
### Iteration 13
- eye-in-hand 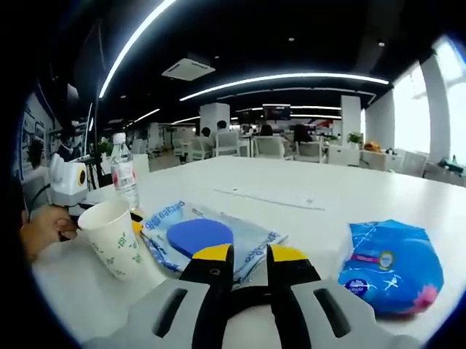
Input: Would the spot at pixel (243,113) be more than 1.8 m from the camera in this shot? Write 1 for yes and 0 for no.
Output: 1
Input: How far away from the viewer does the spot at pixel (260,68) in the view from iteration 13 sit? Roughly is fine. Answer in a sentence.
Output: The range from the camera to the spot at pixel (260,68) in the view from iteration 13 is 3.4 m.

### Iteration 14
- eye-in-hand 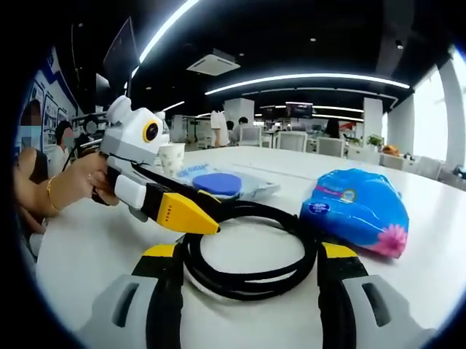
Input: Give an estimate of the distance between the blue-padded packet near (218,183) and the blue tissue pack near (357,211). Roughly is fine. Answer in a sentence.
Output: The actual distance between the blue-padded packet near (218,183) and the blue tissue pack near (357,211) is close to 0.2 m.
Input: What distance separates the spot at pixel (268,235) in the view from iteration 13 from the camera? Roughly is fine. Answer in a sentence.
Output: The camera sees the spot at pixel (268,235) in the view from iteration 13 at a depth of 0.2 m.
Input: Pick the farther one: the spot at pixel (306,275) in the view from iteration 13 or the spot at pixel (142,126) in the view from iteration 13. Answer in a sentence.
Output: Between the spot at pixel (306,275) in the view from iteration 13 and the spot at pixel (142,126) in the view from iteration 13, the more distant from the lens is the spot at pixel (142,126) in the view from iteration 13.
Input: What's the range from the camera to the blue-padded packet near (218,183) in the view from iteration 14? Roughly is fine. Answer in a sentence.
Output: The picture puts the blue-padded packet near (218,183) in the view from iteration 14 at a depth of 0.3 m.
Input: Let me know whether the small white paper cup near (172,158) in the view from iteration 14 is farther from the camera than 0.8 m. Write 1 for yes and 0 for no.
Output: 0
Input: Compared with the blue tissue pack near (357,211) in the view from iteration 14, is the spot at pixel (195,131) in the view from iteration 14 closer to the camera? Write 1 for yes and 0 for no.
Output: 0
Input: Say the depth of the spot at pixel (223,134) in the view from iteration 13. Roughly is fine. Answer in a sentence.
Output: The camera depth at the spot at pixel (223,134) in the view from iteration 13 is 3.2 m.
